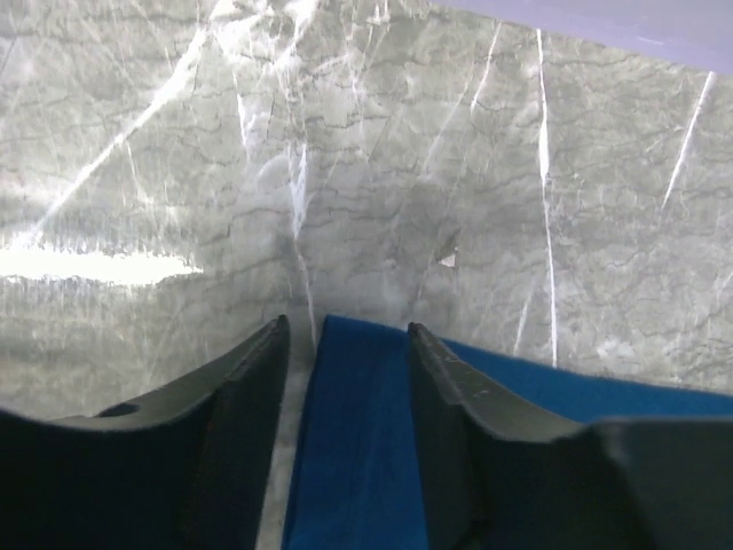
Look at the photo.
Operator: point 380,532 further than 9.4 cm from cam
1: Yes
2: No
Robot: 1: Yes
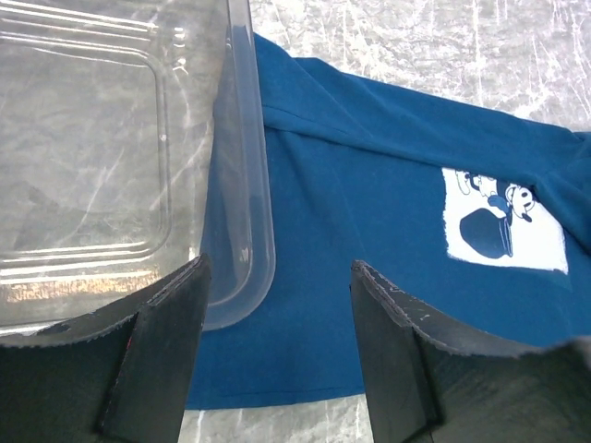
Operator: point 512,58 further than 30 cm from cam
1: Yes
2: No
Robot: 1: Yes
